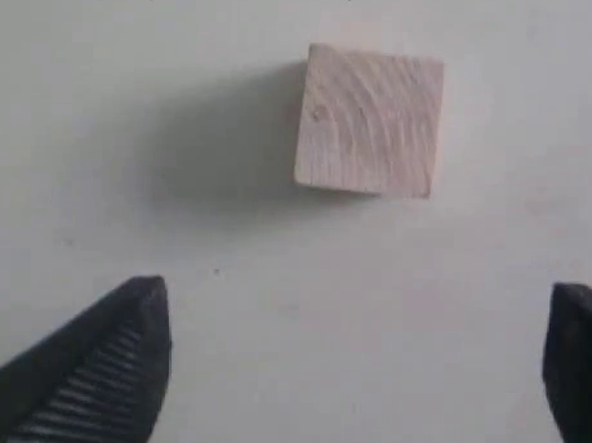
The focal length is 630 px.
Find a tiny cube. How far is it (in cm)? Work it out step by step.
Pixel: (368, 134)
Opposite edges: (361, 191), (378, 53)
Size in the image = sqrt((378 - 361)^2 + (191 - 53)^2) = 139 px
True size: about 3.9 cm
Distance from the camera = focal length * true size / size in the image = 630 * 3.9 / 139 = 17.7 cm
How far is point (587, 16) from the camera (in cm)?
22.0
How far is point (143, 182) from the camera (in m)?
0.212
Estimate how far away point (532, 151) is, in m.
0.219
